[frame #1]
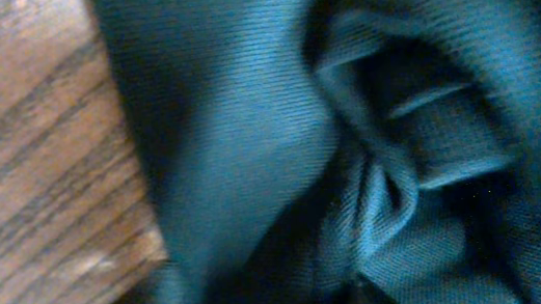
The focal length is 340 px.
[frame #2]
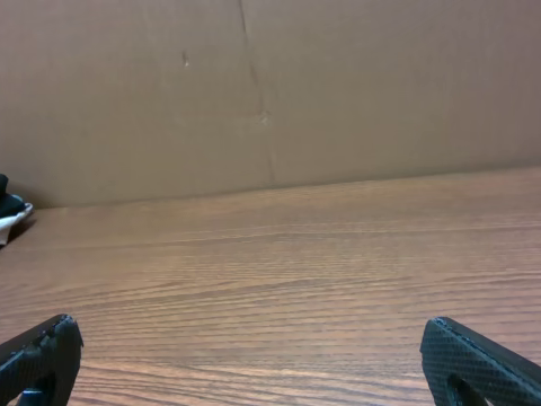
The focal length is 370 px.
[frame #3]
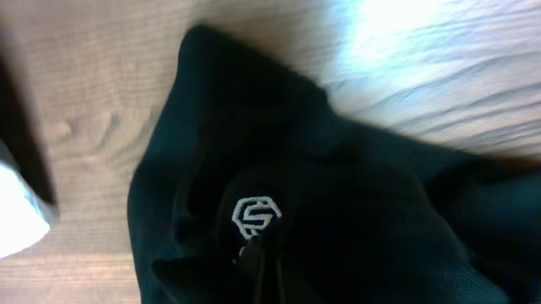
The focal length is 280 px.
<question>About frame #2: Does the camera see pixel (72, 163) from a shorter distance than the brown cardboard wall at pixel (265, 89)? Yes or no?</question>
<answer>no</answer>
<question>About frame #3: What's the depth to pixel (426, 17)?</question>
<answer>Around 0.136 m.</answer>
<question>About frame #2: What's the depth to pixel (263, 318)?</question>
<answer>It's roughly 0.366 m from the lens.</answer>
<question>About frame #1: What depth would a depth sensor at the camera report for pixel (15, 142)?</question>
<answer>Around 0.070 m.</answer>
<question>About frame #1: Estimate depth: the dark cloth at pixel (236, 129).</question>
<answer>The depth is 0.080 m.</answer>
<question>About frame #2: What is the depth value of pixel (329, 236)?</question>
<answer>Close to 0.484 m.</answer>
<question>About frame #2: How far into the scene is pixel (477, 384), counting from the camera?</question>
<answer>Around 0.076 m.</answer>
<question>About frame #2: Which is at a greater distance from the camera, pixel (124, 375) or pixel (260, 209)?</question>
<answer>Pixel (260, 209) is farther.</answer>
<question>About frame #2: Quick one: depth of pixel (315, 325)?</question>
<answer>That's 0.349 m.</answer>
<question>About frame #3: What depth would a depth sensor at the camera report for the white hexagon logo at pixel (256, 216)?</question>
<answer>Depth: 0.117 m.</answer>
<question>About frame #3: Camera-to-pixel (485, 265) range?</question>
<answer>The camera is 0.160 m from pixel (485, 265).</answer>
